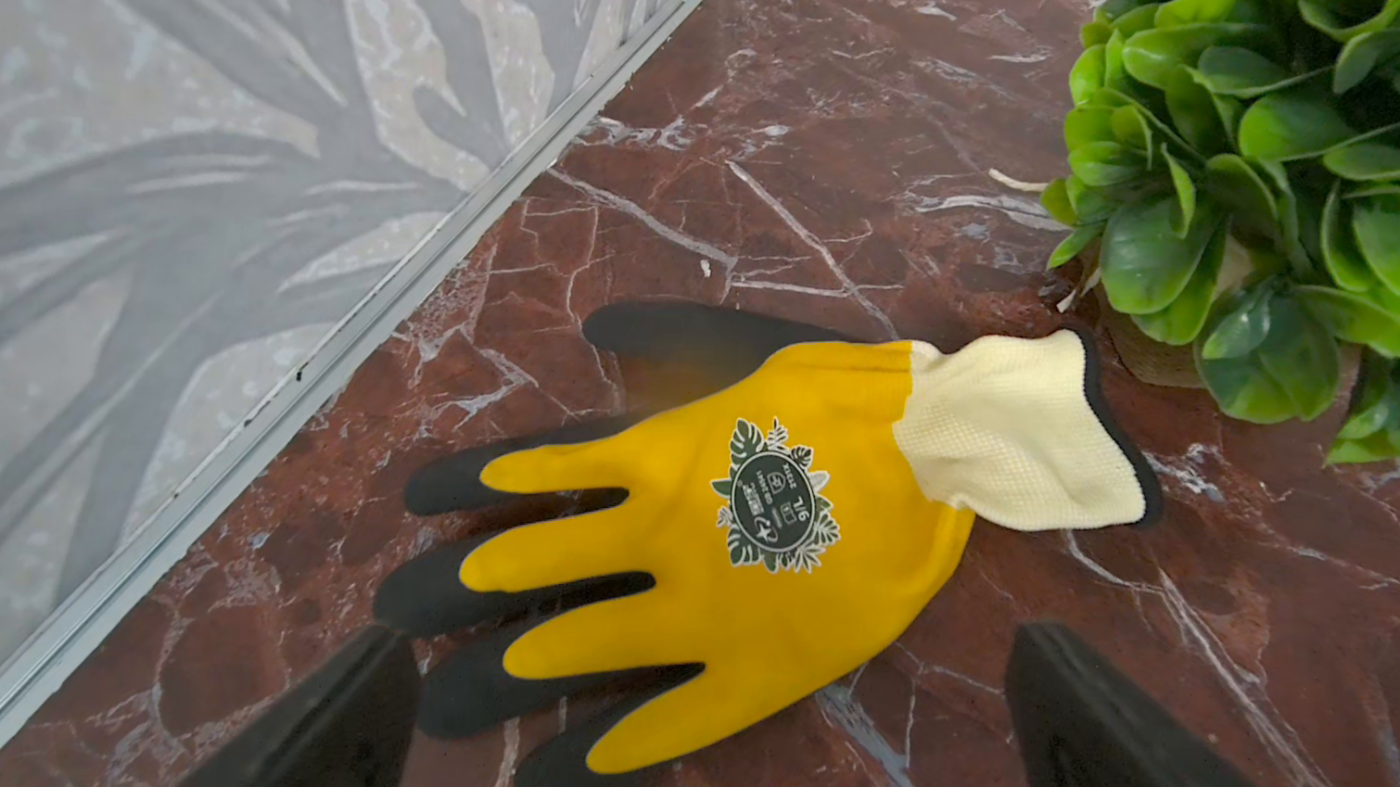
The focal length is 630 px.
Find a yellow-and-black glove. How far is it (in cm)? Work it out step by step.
Pixel: (809, 485)
Edge pixels: (461, 629), (1020, 338)
Span in pixels = √((1020 − 461)² + (629 − 338)²) = 630 px
Real span ≈ 19.6 cm
Distance = focal length × real span ÷ span in pixels = 630 × 19.6 ÷ 630 = 19.6 cm
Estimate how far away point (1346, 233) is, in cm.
13.1
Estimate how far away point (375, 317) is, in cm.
31.8
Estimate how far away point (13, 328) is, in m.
0.205
